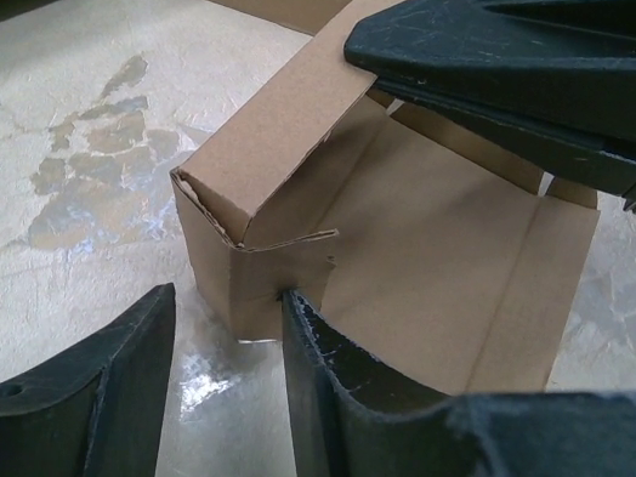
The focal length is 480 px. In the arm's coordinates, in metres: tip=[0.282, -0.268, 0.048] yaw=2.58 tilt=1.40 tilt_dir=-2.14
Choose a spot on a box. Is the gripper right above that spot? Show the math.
Box: at (415, 230)
Spot straight below the gripper: (229, 299)
Offset right in the picture ≈ 0.081 m
Offset up in the picture ≈ 0.049 m
Picture right, in the arm's axes = (cos(yaw), sin(yaw)) = (cos(2.58), sin(2.58)) = (-0.846, 0.533)
Picture up, in the arm's axes = (-sin(yaw), cos(yaw)) = (-0.533, -0.846)
Move = offset right · picture right + offset up · picture up = 0.081 · (-0.846, 0.533) + 0.049 · (-0.533, -0.846) = (-0.095, 0.002) m
Target = tip + move = (0.282, -0.268) + (-0.095, 0.002) = (0.187, -0.266) m
Length of the move = √((-0.095)² + 0.002²) = 0.095 m
Lined up (within 0.02 m)? 0.095 ≥ 0.02, so no
